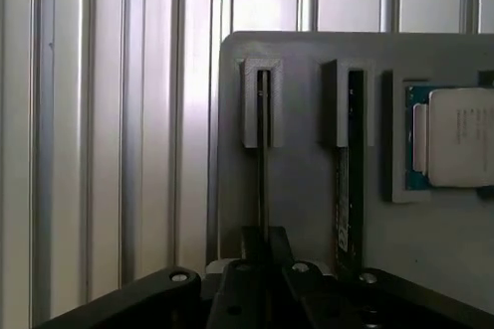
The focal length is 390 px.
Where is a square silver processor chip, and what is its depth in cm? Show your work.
Position in the image: (469, 139)
Edge pixels: (470, 87), (470, 187)
Apparent span = 187 − 87 = 100 px
Physical span ≈ 4.3 cm
Depth = focal length × physical span ÷ apparent span = 390 × 4.3 ÷ 100 = 16.8 cm
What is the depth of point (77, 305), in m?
0.178
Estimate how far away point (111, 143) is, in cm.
18.0
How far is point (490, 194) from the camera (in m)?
0.178
